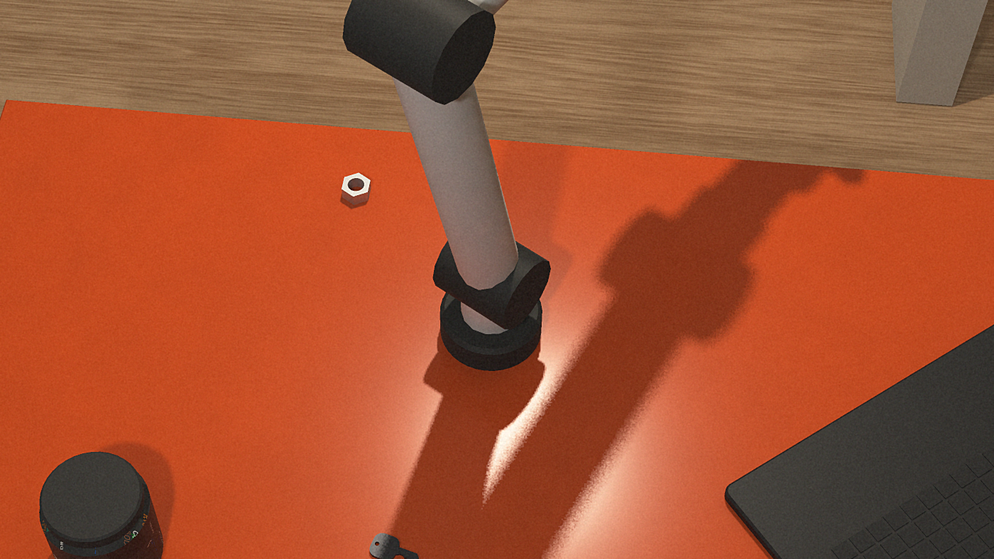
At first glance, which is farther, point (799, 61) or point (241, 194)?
point (799, 61)

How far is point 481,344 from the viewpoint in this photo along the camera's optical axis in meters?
1.59

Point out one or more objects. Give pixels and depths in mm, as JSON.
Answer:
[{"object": "nut", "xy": [354, 182], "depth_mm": 1730}]

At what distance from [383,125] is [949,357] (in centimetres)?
131.1

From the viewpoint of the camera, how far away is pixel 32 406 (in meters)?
1.59

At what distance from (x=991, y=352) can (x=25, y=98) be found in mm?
1687

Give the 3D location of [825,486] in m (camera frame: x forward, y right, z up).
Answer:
(1.537, 0.285, -0.179)

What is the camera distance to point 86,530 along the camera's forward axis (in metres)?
1.40

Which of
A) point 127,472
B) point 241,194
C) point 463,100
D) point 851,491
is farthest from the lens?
point 241,194

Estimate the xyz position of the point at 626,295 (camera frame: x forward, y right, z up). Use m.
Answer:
(1.665, 0.122, -0.015)

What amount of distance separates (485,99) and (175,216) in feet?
3.70

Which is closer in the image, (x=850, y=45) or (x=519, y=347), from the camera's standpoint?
(x=519, y=347)

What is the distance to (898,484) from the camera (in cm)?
153.9

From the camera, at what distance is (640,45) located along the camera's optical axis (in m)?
2.85

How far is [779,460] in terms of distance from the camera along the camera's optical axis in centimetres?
155.2

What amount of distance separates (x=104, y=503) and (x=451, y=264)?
14.10 inches

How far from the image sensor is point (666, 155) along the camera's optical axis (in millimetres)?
1764

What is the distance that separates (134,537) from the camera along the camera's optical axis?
142.3 centimetres
